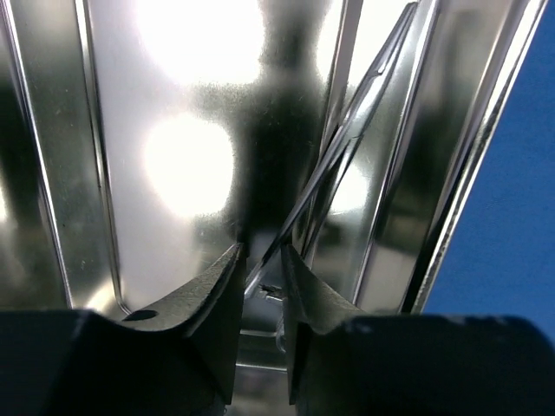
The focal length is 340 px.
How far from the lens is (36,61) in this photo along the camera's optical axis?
12.1 centimetres

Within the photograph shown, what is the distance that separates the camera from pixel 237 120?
12.7 cm

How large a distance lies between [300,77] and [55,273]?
0.467ft

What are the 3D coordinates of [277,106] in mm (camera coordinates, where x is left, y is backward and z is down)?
(-1, -124, -39)

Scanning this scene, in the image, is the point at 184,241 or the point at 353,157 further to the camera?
the point at 184,241

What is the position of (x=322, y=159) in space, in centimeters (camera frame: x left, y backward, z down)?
(-1.8, -13.2, -2.0)

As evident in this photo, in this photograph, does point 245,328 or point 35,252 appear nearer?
point 35,252

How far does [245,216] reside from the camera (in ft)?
0.48

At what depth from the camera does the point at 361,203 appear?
139 millimetres

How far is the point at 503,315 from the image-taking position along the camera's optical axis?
0.534ft

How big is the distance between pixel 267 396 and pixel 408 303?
0.11m

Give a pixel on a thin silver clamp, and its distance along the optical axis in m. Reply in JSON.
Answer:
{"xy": [335, 151], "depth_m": 0.130}

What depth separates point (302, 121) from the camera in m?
0.13

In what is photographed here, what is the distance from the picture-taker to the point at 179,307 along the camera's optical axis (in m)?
0.08

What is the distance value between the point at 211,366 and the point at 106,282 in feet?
0.39

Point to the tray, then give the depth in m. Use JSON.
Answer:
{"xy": [173, 174], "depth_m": 0.138}

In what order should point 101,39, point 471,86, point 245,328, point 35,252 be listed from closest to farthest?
point 471,86 → point 101,39 → point 35,252 → point 245,328

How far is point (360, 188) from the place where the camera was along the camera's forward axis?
0.14 m

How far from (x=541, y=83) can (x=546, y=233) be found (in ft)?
0.21
